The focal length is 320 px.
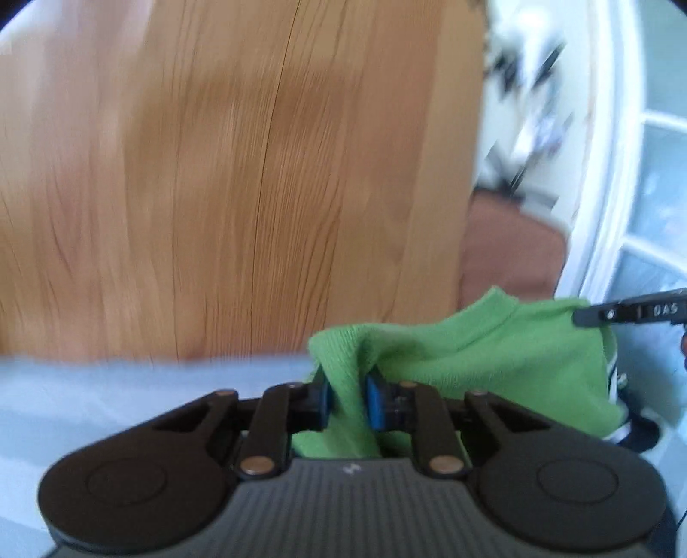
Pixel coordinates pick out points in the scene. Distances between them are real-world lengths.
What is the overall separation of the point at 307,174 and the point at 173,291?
0.199 meters

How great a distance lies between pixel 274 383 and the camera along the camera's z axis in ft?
1.101

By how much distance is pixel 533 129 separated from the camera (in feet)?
1.479

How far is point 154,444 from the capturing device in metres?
0.058

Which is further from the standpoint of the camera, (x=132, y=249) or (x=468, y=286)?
(x=468, y=286)

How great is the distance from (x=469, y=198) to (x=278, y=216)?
0.281m

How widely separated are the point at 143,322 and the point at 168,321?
0.104ft

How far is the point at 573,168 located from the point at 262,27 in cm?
60.0

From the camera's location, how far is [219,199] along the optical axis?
30.3cm

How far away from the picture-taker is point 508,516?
41mm

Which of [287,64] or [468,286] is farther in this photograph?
[468,286]

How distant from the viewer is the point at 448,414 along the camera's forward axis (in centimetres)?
8.0

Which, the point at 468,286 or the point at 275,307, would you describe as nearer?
the point at 275,307

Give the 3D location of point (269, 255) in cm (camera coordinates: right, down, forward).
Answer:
(-9.3, -4.3, 35.0)

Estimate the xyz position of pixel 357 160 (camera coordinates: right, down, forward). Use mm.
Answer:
(7, -154, 347)

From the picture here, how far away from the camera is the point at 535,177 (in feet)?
1.601

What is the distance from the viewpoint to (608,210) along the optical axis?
1.542 feet
